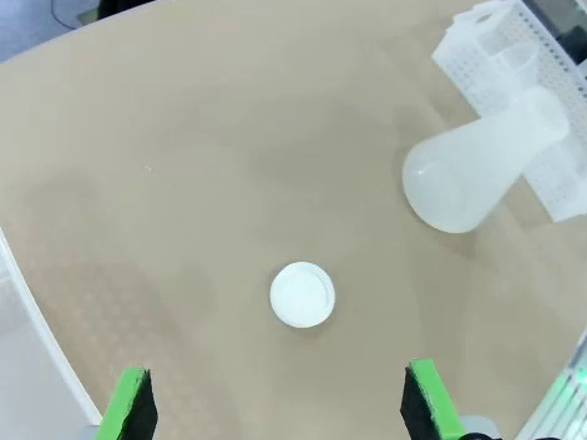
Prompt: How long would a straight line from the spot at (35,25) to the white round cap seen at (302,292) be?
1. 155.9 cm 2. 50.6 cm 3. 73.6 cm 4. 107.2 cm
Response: 1

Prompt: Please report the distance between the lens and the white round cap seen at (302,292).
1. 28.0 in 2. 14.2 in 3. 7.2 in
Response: 2

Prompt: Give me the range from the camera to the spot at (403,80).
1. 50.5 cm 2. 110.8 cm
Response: 1

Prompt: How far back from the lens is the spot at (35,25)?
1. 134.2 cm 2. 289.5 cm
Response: 1

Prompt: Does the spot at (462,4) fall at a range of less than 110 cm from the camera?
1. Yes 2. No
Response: 1

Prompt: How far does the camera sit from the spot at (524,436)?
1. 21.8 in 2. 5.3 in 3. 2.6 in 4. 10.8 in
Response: 1

